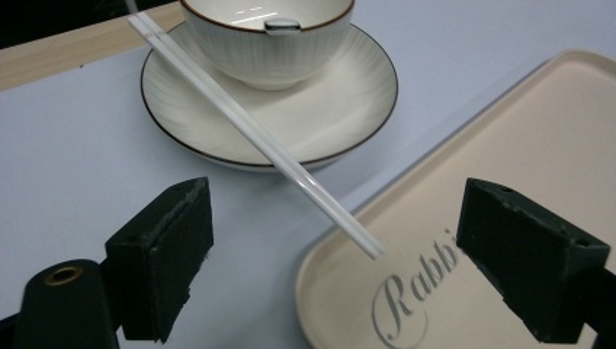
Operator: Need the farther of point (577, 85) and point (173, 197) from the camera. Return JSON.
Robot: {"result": "point (577, 85)"}
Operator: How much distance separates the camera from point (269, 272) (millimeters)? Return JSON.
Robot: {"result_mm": 178}
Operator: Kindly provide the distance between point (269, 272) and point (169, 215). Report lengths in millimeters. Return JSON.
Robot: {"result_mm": 114}
